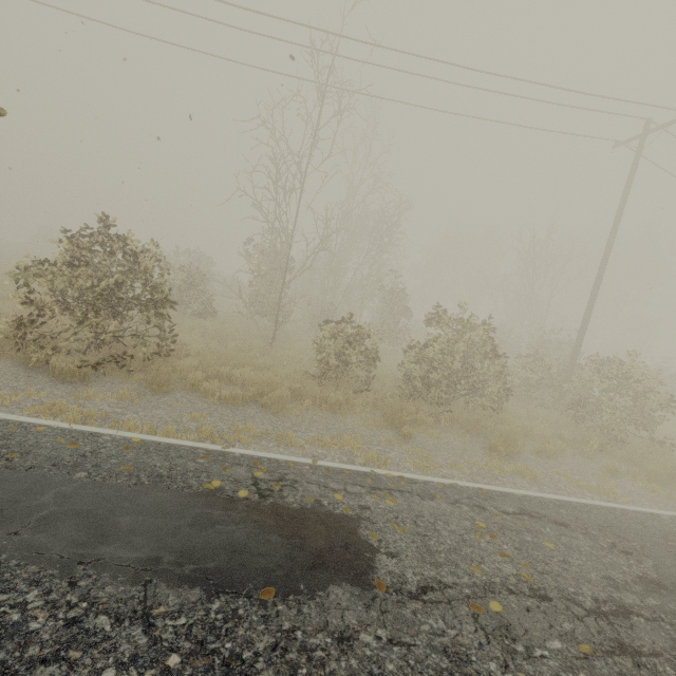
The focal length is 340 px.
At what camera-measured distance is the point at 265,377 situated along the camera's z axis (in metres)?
8.08

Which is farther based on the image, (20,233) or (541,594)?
(20,233)

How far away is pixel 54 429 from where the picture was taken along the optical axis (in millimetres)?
4777

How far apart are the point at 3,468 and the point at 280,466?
3.20 m

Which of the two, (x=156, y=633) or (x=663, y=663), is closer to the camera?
(x=156, y=633)

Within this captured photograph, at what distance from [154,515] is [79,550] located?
2.25 ft

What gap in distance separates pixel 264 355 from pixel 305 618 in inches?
367

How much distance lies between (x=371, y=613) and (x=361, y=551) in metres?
0.72

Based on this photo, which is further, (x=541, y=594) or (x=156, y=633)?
(x=541, y=594)

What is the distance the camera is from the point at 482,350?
1059cm

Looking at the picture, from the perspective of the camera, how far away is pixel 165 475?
4.27 meters

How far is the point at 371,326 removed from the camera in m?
19.4

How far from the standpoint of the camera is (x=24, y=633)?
7.43ft

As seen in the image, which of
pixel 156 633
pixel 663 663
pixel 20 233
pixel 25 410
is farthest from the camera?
pixel 20 233

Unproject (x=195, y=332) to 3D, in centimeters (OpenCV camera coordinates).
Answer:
(-504, -21, 1199)

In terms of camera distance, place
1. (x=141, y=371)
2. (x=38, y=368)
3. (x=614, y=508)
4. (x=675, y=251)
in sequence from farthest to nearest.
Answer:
(x=675, y=251) > (x=141, y=371) > (x=38, y=368) > (x=614, y=508)

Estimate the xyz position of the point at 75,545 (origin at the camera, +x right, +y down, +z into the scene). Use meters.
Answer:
(-2.32, 1.83, 2.99)

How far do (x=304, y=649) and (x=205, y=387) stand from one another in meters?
5.86

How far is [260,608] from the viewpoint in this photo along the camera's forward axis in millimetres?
2801

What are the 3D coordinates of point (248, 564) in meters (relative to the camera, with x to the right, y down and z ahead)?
(-0.85, 2.15, 3.20)

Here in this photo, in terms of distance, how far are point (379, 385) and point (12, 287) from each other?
1401 centimetres

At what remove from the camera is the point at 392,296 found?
687 inches
